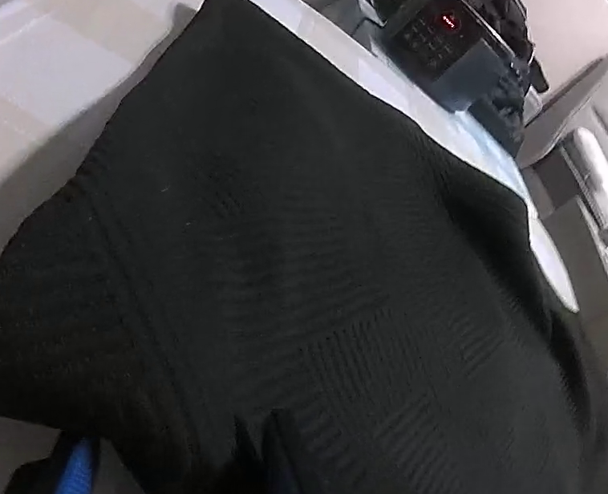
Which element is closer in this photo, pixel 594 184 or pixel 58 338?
pixel 58 338

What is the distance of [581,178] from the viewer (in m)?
2.605

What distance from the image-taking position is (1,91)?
0.196m

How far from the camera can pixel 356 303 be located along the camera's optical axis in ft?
0.741

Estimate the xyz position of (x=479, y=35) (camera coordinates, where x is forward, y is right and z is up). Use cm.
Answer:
(107.5, 44.7, 50.6)

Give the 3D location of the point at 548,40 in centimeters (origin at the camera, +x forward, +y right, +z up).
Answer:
(283.9, 170.8, 137.8)

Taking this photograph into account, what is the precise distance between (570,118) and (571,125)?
48 mm

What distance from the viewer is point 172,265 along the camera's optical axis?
0.474 feet

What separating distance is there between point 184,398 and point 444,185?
1.002 ft

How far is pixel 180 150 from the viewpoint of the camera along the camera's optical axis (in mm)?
195

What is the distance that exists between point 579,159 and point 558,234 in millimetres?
1971

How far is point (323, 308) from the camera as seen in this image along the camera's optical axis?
0.205 meters

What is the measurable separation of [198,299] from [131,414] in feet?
0.156

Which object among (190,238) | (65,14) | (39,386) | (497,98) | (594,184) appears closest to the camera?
(39,386)

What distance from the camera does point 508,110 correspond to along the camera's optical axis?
1598 mm

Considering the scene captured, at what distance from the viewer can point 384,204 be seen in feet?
0.996

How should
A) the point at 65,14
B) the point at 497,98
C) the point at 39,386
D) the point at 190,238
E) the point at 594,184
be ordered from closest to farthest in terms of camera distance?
the point at 39,386 < the point at 190,238 < the point at 65,14 < the point at 497,98 < the point at 594,184

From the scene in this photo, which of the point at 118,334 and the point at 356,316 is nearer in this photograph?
the point at 118,334

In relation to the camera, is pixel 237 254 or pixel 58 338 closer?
pixel 58 338

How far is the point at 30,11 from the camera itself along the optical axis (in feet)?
0.803

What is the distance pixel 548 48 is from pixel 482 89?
226.0 centimetres

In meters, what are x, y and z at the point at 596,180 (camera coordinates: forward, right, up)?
(2.524, 1.738, 0.421)

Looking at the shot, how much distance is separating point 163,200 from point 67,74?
129mm
